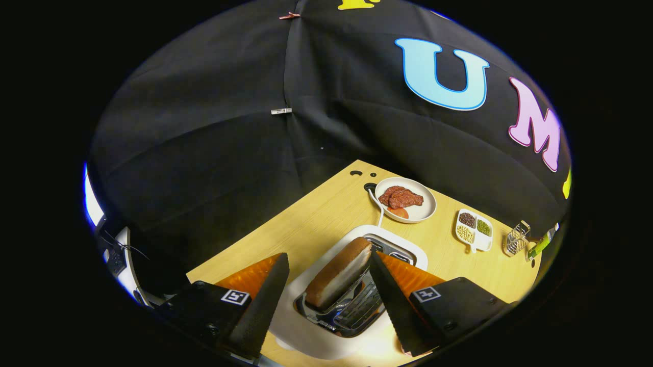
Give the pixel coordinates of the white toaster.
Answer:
(327, 326)

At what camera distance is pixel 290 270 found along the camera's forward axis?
29.5cm

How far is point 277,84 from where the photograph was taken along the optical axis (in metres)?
0.527

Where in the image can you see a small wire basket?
(517,239)

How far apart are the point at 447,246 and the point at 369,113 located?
0.580 meters

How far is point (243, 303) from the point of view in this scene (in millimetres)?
56

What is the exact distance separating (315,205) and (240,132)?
420 millimetres

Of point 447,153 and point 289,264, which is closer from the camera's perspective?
point 289,264

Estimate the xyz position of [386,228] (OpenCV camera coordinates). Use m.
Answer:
(0.138, 0.109, 0.393)

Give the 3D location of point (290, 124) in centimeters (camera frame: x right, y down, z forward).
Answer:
(-18.7, -34.5, 68.8)

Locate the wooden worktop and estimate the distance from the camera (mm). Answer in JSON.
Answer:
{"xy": [316, 214], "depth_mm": 436}

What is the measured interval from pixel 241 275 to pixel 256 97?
661 millimetres

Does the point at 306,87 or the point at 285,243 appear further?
the point at 306,87

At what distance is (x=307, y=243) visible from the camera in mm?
356

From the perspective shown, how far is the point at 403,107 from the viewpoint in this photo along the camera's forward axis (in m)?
0.478

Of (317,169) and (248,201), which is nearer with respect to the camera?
(248,201)

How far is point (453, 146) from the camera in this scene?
442 mm

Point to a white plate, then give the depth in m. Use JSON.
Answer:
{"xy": [423, 211], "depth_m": 0.436}

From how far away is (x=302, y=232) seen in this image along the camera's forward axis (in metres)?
0.382

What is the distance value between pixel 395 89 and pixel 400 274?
61.3cm

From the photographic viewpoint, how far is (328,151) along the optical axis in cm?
80.3
